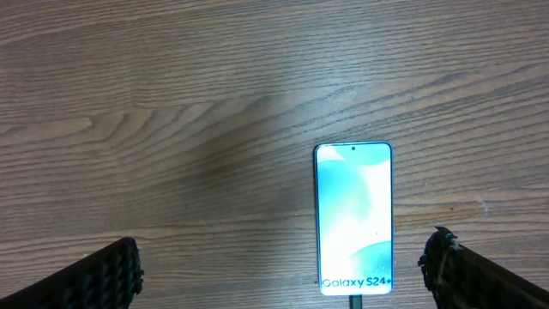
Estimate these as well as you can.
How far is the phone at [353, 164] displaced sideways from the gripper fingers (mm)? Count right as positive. +77
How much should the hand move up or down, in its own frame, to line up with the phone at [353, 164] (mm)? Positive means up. -56
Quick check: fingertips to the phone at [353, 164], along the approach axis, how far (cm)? 17.0
